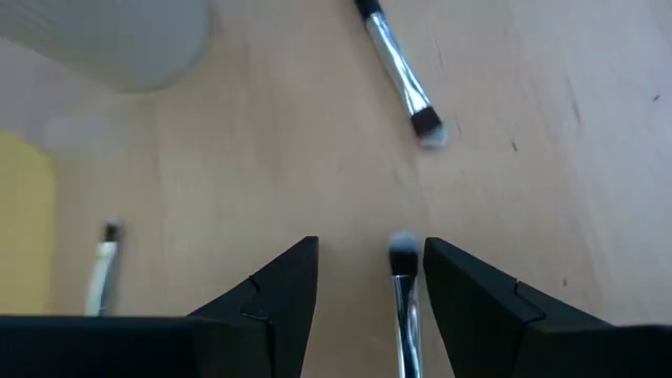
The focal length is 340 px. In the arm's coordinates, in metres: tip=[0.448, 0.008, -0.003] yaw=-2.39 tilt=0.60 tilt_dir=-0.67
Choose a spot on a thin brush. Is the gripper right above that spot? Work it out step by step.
Thin brush: pixel (404, 247)
Going straight down, the gripper lands at: (370, 252)
Gap right in the image ≈ 0.011 m
Gap up in the image ≈ 0.002 m
Image right, in the arm's axes = (cos(yaw), sin(yaw)) = (cos(-2.39), sin(-2.39)) = (-0.731, -0.683)
Image up, in the arm's axes = (-sin(yaw), cos(yaw)) = (0.683, -0.731)
Move = gap right × image right + gap up × image up = 0.011 × (-0.731, -0.683) + 0.002 × (0.683, -0.731) = (-0.007, -0.009) m
Goal = tip + move = (0.448, 0.008) + (-0.007, -0.009) = (0.441, -0.001) m
Distance to move = √((-0.007)² + (-0.009)²) = 0.011 m
Lined up (within 0.02 m)? 0.011 < 0.02, so yes
